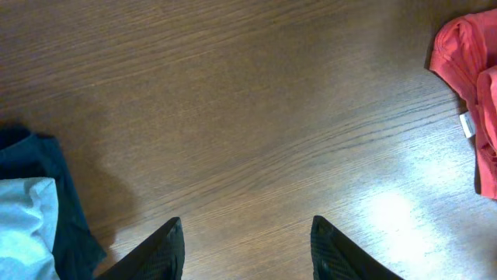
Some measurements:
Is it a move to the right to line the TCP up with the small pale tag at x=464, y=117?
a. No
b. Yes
b. Yes
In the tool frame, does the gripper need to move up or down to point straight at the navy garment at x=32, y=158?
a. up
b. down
b. down
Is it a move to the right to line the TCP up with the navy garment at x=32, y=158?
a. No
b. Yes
a. No
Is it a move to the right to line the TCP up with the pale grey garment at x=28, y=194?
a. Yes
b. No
b. No
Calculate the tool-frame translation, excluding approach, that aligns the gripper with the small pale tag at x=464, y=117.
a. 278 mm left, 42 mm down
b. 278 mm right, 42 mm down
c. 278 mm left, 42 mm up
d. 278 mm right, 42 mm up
b. 278 mm right, 42 mm down
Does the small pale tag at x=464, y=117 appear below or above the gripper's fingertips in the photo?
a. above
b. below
a. above
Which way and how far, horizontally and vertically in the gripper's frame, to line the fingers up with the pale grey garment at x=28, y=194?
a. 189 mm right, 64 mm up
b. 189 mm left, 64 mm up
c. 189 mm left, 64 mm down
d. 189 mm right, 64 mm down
c. 189 mm left, 64 mm down
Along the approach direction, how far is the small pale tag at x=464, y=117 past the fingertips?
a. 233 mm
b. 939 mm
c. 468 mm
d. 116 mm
a. 233 mm
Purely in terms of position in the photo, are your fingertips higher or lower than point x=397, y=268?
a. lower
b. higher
b. higher
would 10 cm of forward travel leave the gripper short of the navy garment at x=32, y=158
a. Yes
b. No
a. Yes
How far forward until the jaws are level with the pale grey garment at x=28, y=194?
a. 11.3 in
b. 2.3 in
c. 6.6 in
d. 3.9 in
d. 3.9 in
